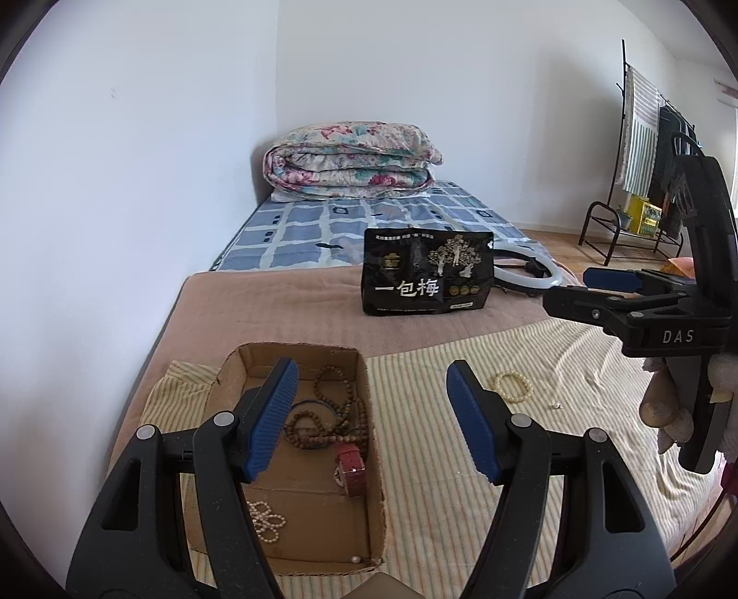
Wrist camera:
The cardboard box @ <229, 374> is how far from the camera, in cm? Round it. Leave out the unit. 31
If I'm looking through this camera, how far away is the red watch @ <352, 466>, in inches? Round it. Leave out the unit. 9
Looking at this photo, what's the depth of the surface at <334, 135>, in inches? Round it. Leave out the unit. 39
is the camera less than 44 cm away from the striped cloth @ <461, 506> yes
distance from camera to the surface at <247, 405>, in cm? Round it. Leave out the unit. 9
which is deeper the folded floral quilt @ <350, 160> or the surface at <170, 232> folded floral quilt @ <350, 160>
